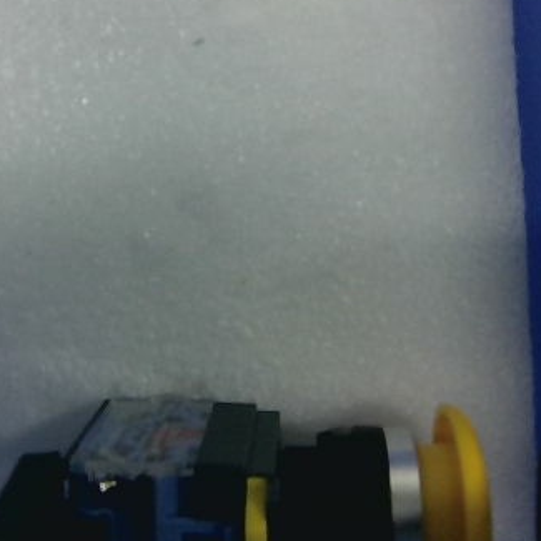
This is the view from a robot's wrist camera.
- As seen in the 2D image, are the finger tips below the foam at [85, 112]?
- Yes.
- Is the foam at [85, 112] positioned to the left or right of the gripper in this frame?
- Left.
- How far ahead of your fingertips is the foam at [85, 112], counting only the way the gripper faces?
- 15 millimetres.
